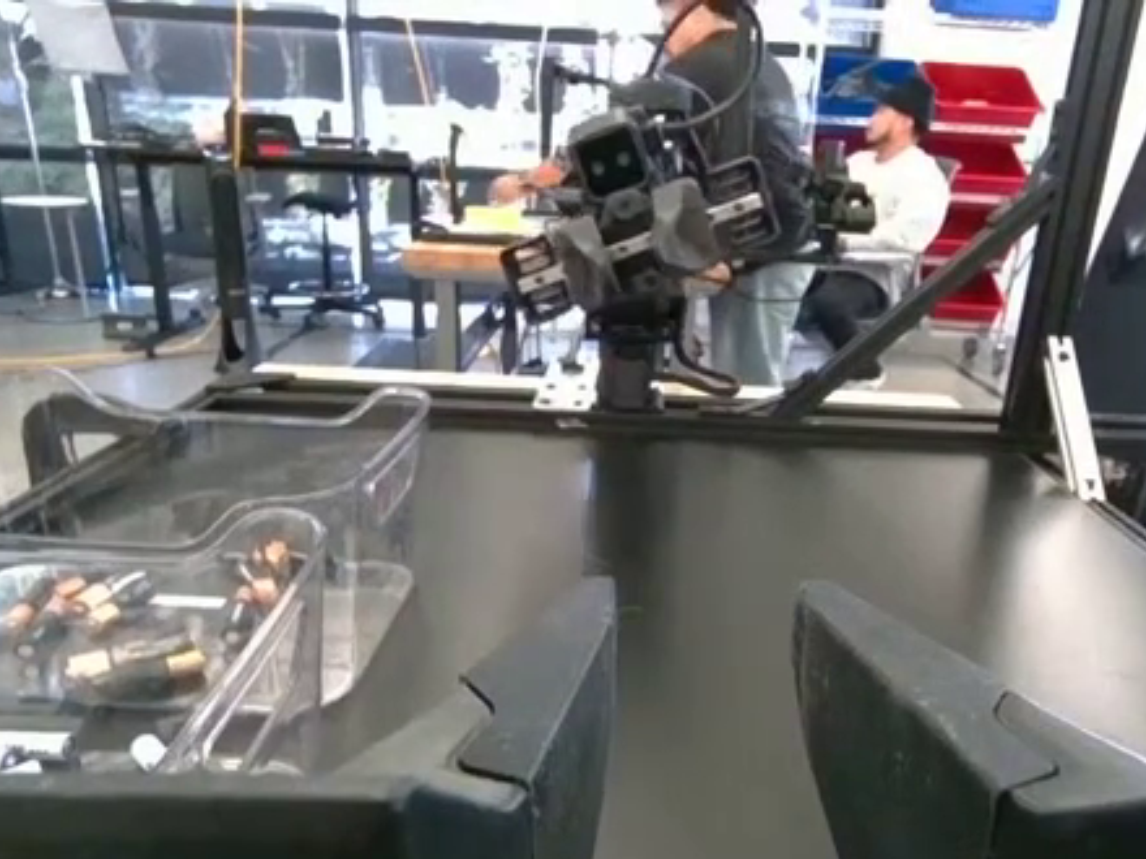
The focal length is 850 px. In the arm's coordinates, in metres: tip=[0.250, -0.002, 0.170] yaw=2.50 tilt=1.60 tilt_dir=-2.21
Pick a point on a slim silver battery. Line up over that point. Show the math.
Slim silver battery: at (45, 745)
Where the gripper would land: below the picture
Offset right in the picture ≈ -0.226 m
Offset up in the picture ≈ 0.167 m
Picture right, in the arm's axes = (cos(yaw), sin(yaw)) = (cos(2.50), sin(2.50)) = (-0.801, 0.598)
Picture up, in the arm's axes = (-sin(yaw), cos(yaw)) = (-0.598, -0.801)
Move = offset right × picture right + offset up × picture up = -0.226 × (-0.801, 0.598) + 0.167 × (-0.598, -0.801) = (0.081, -0.269) m
Target = tip + move = (0.250, -0.002) + (0.081, -0.269) = (0.331, -0.271) m
Length of the move = √(0.081² + (-0.269)²) = 0.281 m
Already lined up (within 0.02 m)? 0.281 ≥ 0.02, so no
